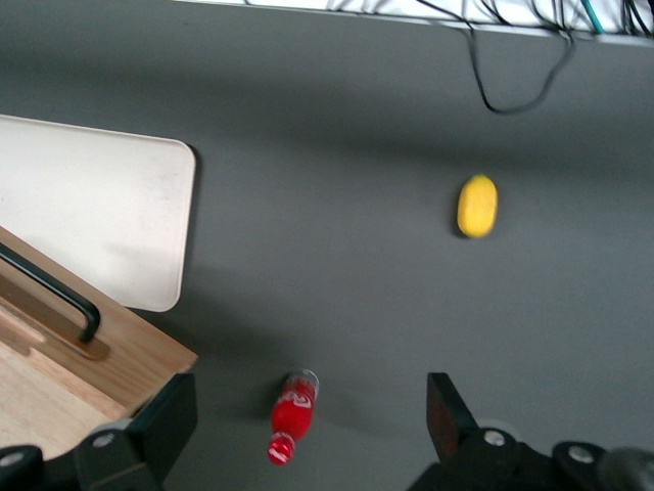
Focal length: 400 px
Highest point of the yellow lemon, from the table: 0.052 meters.
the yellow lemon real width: 0.049 meters.
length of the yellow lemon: 0.088 meters.
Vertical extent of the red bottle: 0.186 meters.
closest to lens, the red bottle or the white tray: The red bottle.
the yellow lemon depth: 0.543 meters.
